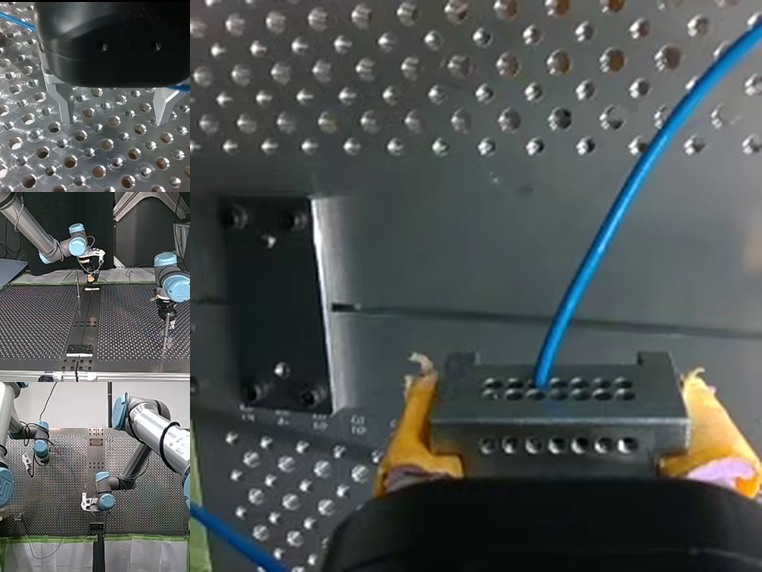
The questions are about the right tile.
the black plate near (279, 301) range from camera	33.2 cm
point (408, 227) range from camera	30.4 cm
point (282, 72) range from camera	31.0 cm
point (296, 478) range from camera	35.5 cm
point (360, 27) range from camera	29.3 cm
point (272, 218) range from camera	32.3 cm
